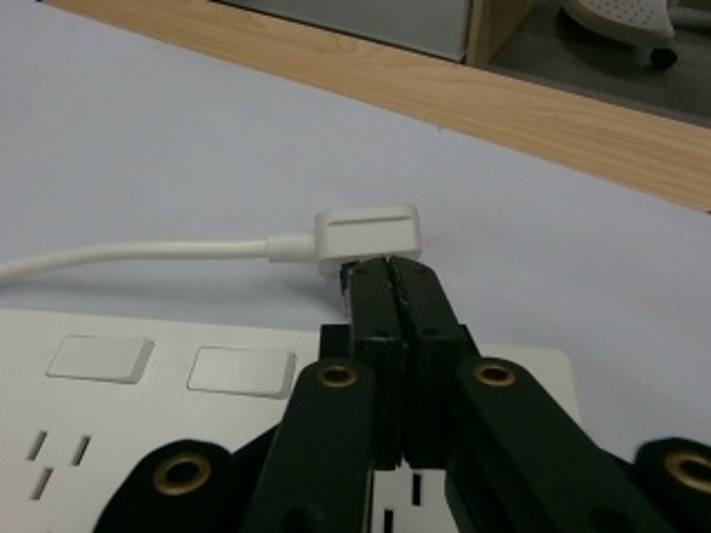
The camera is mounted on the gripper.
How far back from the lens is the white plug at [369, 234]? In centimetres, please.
15.8
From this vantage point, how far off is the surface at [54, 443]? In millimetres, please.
126
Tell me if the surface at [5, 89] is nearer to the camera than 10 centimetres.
nope
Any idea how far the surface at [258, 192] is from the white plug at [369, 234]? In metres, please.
0.085
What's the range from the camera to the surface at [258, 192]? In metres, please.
0.223
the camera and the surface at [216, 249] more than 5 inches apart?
yep
